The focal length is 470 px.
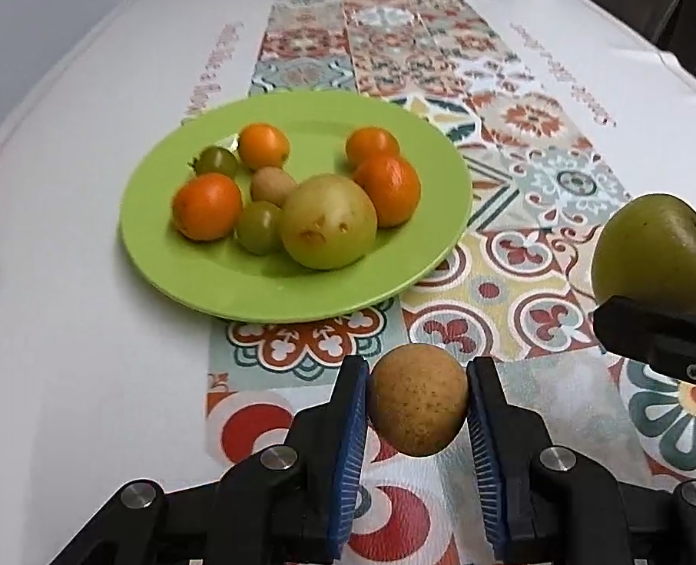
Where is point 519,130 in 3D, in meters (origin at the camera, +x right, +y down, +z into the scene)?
(0.141, -0.127, 0.359)

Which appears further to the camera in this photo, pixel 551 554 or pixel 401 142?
pixel 401 142

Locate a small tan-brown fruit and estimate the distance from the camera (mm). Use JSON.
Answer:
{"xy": [418, 400], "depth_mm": 104}

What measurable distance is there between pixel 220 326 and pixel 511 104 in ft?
1.05

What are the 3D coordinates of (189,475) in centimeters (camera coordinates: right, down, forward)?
(-7.1, 8.4, 18.6)

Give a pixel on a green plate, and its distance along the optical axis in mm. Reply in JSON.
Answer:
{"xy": [191, 266], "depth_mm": 244}

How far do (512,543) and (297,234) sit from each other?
177 mm

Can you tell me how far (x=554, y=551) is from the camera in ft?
0.21

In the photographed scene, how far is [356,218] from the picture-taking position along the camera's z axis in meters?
0.23

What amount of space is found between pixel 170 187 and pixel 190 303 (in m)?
0.11

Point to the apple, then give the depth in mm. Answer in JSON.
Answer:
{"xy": [661, 256], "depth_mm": 116}

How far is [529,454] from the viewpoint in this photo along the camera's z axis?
0.08m

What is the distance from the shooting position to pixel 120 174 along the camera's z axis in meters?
0.33

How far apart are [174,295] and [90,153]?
21.5 cm

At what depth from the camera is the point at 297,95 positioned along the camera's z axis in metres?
0.35

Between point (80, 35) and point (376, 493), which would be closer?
point (376, 493)

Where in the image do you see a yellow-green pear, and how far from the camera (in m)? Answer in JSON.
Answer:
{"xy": [329, 222], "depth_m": 0.220}

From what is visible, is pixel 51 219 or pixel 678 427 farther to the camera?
pixel 51 219

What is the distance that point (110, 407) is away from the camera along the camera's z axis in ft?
0.68

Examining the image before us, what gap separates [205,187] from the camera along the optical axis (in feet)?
0.81

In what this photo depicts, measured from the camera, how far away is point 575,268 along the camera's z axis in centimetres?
25.9
